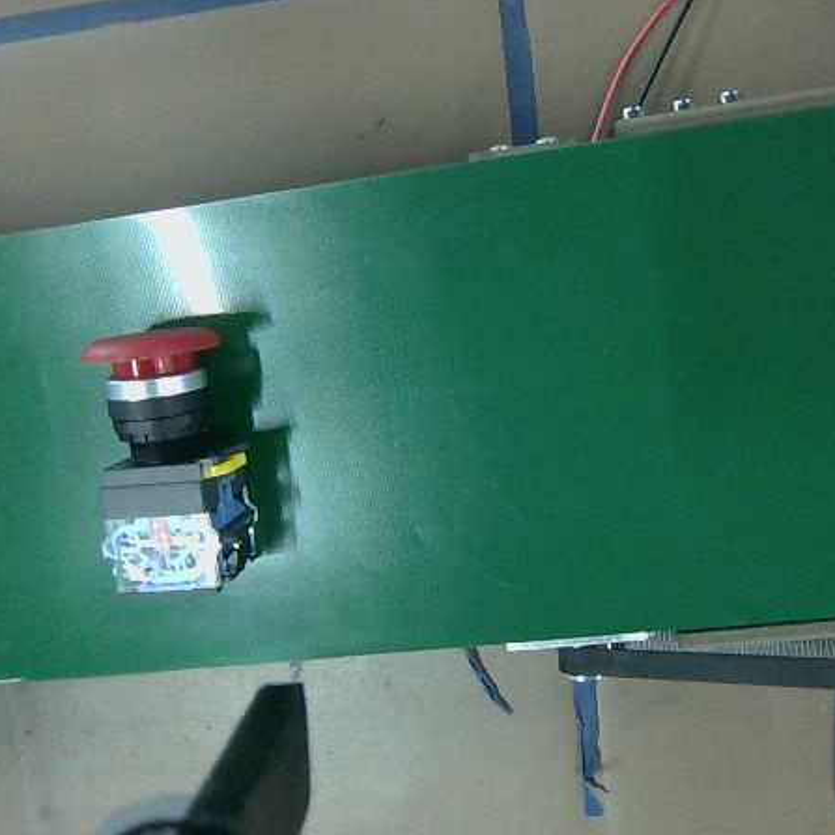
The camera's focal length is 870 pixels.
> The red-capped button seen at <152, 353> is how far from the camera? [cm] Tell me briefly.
The depth of the red-capped button seen at <152, 353> is 26.5 centimetres.
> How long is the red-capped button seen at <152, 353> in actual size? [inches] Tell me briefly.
At its longest, the red-capped button seen at <152, 353> measures roughly 1.4 inches.
